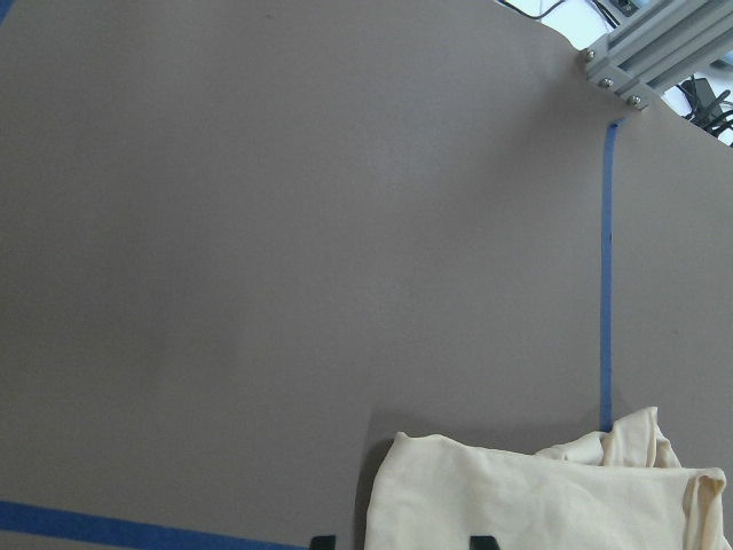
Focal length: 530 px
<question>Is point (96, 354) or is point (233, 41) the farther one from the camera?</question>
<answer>point (233, 41)</answer>
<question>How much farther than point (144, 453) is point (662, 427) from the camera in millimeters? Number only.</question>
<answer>144</answer>
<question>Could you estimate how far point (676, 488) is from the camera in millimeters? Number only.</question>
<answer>360</answer>
